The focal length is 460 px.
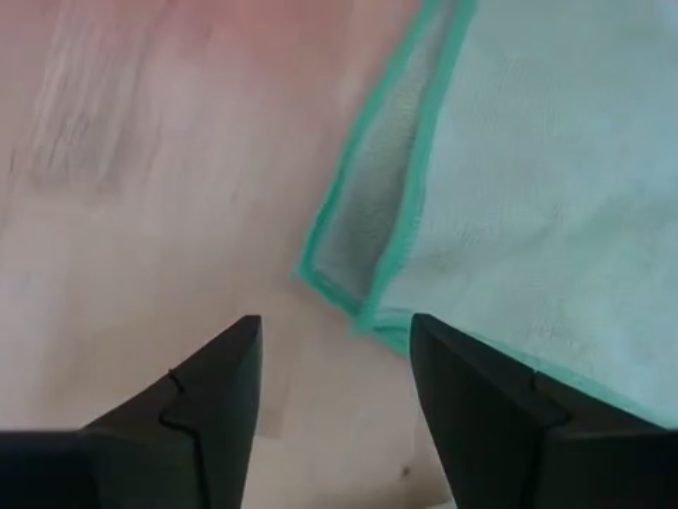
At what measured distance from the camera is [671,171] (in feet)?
0.659

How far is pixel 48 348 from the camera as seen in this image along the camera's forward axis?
0.415 ft

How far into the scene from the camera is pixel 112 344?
132 millimetres

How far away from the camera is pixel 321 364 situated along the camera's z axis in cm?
15.1

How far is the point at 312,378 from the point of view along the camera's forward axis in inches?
5.90

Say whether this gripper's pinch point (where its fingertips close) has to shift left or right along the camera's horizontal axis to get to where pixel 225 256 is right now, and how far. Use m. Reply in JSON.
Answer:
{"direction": "left", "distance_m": 0.037}

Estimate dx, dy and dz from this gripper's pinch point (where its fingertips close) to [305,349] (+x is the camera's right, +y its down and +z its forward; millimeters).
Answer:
(-11, 11, 40)

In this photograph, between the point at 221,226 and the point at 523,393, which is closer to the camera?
the point at 523,393

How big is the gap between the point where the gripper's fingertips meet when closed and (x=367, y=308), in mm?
48

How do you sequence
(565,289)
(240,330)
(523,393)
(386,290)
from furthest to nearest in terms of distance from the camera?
(565,289) → (386,290) → (240,330) → (523,393)

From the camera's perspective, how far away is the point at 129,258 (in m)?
0.136

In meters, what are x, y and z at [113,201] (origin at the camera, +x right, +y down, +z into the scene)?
(-0.070, -0.016, 0.135)

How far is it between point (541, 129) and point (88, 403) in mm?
187

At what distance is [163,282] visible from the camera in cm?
13.8

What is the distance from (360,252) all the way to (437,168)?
4.3 centimetres

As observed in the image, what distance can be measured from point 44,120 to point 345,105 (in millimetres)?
97

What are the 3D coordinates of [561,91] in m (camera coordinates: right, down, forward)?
(0.087, -0.064, 0.189)

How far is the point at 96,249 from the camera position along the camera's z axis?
133 mm

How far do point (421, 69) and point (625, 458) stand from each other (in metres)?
0.151

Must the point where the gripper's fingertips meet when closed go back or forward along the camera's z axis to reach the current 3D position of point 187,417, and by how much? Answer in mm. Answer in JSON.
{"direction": "back", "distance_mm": 51}

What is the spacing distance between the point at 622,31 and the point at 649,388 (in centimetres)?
14.5

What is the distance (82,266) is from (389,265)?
9.9 centimetres

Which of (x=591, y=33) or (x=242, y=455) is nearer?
(x=242, y=455)

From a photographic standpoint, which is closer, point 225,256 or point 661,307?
point 225,256

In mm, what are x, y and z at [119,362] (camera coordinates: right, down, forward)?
(-67, 33, 132)

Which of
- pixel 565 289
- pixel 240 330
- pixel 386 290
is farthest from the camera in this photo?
pixel 565 289

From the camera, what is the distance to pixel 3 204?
0.126 m
